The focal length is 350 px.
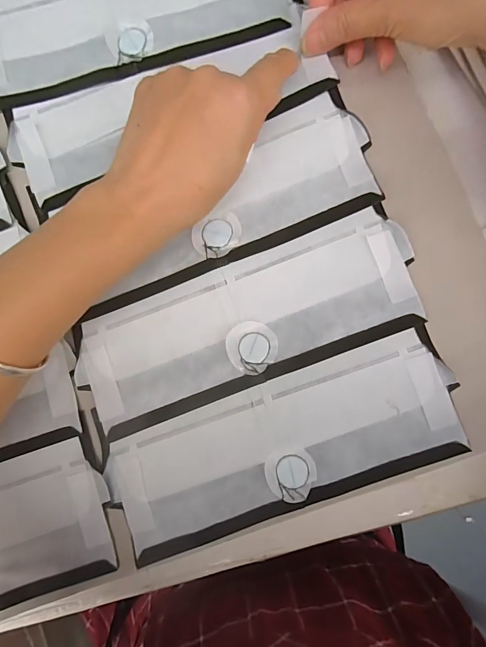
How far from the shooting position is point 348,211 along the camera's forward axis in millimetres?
246

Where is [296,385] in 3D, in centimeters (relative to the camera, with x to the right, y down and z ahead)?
(3.7, 4.3, 24.3)

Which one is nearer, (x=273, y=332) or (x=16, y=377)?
(x=16, y=377)

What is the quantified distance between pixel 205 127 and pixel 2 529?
293mm

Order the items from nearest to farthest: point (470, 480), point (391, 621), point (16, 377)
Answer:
1. point (16, 377)
2. point (391, 621)
3. point (470, 480)

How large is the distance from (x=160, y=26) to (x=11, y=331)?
24.4 cm

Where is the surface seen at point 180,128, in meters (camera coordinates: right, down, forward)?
(-0.034, -0.107, 0.194)

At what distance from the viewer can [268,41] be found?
25.7cm

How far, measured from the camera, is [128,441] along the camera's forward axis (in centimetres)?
24.5

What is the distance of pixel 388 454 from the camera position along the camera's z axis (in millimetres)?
234

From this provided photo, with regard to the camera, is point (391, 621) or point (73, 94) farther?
point (73, 94)

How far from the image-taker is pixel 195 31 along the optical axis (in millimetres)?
258

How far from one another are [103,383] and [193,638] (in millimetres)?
175

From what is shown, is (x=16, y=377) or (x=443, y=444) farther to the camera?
(x=443, y=444)

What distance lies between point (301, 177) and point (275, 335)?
116mm

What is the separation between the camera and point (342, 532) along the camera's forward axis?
10.60 inches

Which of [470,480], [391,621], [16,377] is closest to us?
[16,377]

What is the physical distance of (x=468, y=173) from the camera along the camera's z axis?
0.278m

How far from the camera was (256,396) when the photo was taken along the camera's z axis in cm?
24.4

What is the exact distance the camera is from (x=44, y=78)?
26.5 centimetres

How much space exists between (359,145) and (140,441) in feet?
0.848

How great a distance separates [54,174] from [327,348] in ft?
0.768

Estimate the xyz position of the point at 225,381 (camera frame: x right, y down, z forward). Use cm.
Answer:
(-1.2, 4.0, 24.4)
